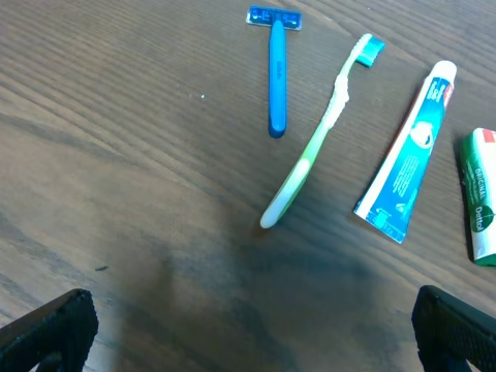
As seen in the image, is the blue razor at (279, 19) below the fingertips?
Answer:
no
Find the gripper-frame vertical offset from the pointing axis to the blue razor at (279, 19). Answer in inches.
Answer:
3.0 up
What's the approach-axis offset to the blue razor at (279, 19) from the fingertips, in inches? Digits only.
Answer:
8.5
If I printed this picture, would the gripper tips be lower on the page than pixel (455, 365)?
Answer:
no
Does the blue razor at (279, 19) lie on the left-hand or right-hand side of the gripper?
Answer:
right
